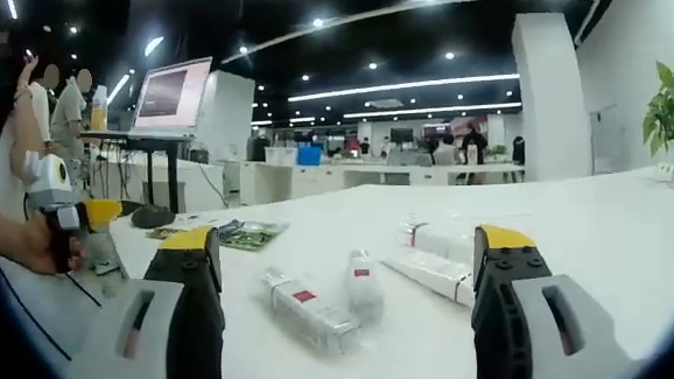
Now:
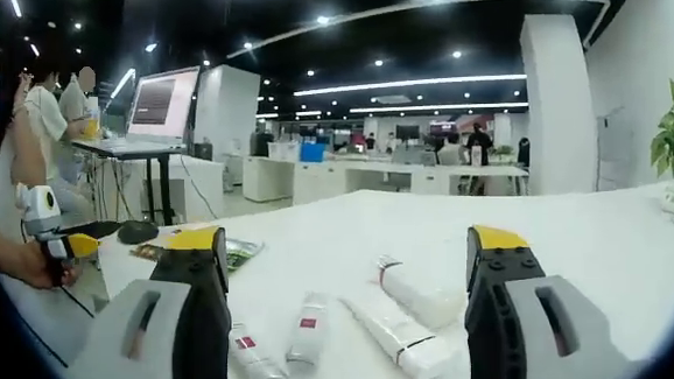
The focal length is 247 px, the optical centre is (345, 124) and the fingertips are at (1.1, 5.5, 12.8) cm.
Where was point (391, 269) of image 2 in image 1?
[422, 229]
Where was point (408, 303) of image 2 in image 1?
[445, 252]
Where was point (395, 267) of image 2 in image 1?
[426, 227]
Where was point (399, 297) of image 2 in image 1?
[435, 251]
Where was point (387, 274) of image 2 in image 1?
[419, 233]
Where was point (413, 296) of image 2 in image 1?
[447, 247]
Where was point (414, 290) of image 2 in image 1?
[449, 241]
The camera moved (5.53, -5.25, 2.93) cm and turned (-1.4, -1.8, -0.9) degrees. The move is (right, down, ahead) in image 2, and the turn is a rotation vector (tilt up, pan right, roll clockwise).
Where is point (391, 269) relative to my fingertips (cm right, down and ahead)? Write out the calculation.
In image 1: (422, 229)
Lens distortion: too large to triangulate
Depth ≈ 29.6 cm
Right of the camera ≈ 6.4 cm
Down from the camera ≈ 20.3 cm
From the fingertips = (right, down, depth) - fingertips = (6.4, 20.3, 29.6) - (1.1, 5.5, 12.8) = (5.3, 14.8, 16.8) cm
Between the fingers? no
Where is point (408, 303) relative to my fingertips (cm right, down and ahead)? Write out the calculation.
In image 1: (445, 252)
Lens distortion: too large to triangulate
Depth ≈ 23.1 cm
Right of the camera ≈ 7.6 cm
Down from the camera ≈ 21.5 cm
From the fingertips = (right, down, depth) - fingertips = (7.6, 21.5, 23.1) - (1.1, 5.5, 12.8) = (6.5, 16.0, 10.3) cm
Between the fingers? no
